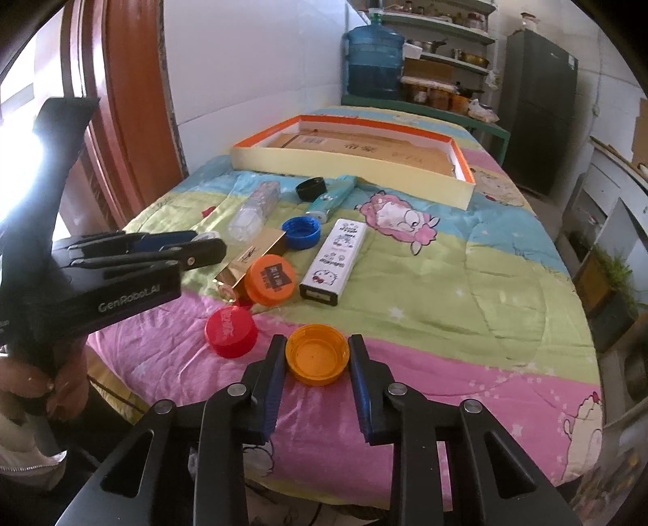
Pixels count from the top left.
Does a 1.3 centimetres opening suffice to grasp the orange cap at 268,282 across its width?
no
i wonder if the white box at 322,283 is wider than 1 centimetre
yes
